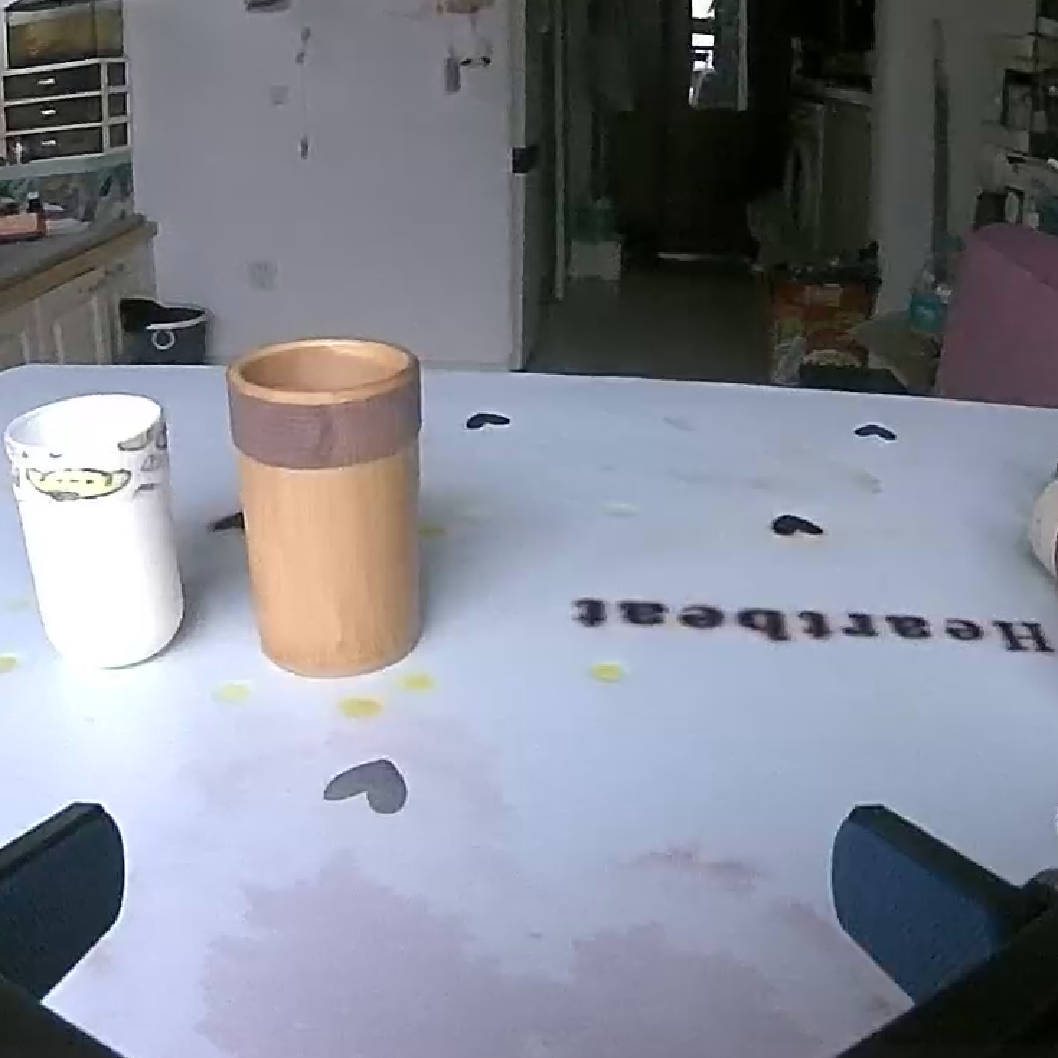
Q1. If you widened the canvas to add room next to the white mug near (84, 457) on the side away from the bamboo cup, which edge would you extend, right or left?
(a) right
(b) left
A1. (b)

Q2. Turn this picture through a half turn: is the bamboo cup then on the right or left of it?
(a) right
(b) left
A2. (a)

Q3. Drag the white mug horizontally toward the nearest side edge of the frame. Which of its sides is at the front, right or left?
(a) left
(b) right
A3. (a)

